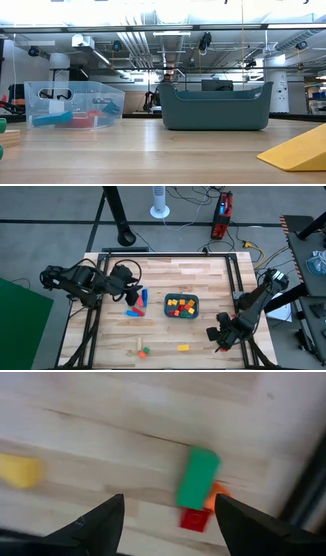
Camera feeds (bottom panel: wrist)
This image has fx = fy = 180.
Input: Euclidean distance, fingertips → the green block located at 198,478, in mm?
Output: ~84 mm.
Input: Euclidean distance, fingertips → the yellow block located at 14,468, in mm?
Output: ~204 mm.
